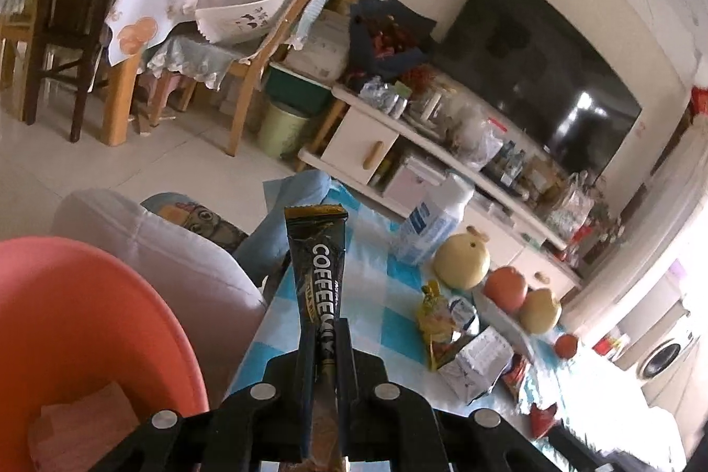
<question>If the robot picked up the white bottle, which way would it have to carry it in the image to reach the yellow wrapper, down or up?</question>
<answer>Down</answer>
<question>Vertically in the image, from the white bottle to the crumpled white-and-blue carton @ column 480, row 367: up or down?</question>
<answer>Down</answer>
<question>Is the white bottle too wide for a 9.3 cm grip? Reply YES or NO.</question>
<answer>NO</answer>
